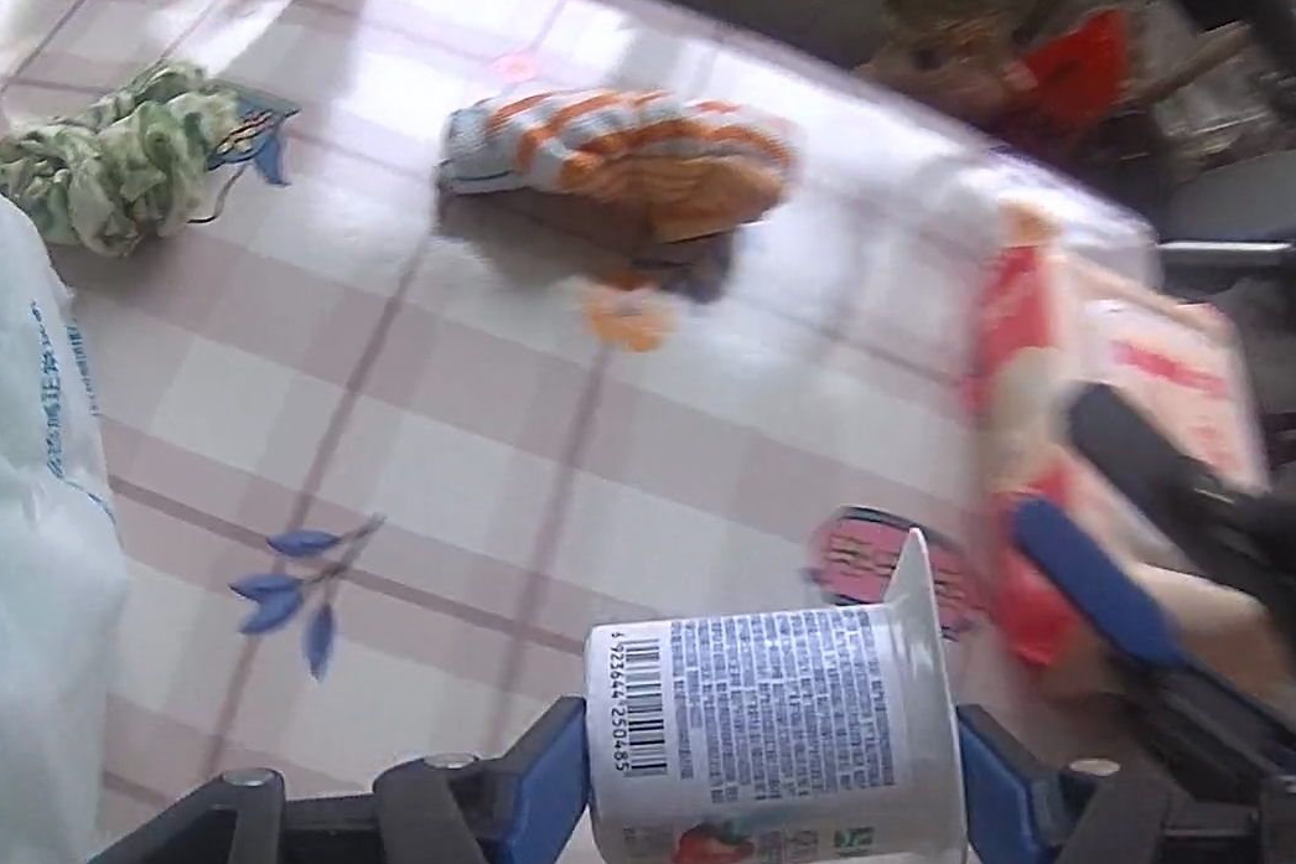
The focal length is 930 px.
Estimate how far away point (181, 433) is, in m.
0.234
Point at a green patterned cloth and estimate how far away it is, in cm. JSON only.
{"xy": [118, 170], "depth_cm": 21.7}
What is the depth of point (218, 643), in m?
0.219
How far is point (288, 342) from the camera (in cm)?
26.0
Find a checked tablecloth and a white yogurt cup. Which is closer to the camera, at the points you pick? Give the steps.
Checked tablecloth: at (390, 405), depth ≈ 26.8 cm
White yogurt cup: at (787, 740), depth ≈ 12.6 cm
Compare the depths: 12.6 < 26.8
Closer to the camera: white yogurt cup
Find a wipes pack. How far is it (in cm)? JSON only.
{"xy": [1022, 356], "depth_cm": 34.9}
